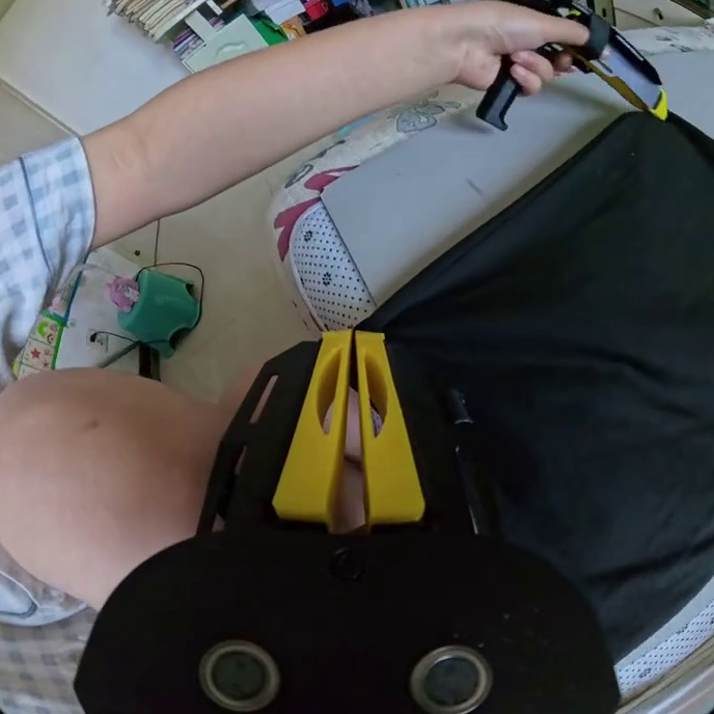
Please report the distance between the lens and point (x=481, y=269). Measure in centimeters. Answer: 28.3
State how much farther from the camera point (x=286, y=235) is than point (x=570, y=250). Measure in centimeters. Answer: 25.4
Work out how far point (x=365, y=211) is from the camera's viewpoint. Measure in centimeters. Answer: 41.3
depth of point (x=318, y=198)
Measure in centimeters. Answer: 48.0
